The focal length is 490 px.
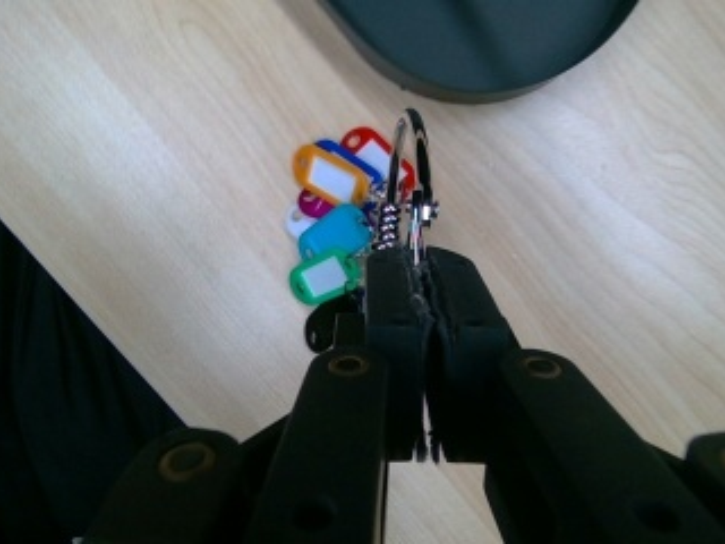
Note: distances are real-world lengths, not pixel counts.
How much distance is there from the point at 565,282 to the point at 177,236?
0.669 feet

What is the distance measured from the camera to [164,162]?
25.3cm

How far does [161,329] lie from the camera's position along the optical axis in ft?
0.866

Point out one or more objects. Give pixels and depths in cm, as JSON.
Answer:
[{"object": "coloured key tags", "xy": [334, 198], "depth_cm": 24.0}]

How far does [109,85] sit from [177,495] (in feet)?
0.825

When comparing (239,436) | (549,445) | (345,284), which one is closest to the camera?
(549,445)

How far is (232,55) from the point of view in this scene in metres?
0.245

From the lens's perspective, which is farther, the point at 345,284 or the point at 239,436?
the point at 239,436

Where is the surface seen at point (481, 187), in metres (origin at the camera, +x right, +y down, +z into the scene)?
(0.061, -0.044, 0.251)

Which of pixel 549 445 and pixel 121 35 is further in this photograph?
pixel 121 35

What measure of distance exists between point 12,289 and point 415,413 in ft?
0.987

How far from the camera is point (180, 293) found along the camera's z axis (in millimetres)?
261

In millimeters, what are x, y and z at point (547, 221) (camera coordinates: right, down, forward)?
(96, -26, 253)

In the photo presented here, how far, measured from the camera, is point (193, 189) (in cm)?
25.4

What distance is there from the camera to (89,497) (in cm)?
31.2

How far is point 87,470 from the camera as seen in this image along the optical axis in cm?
30.7

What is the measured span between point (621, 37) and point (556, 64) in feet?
0.116

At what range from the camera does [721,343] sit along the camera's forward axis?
0.259 m
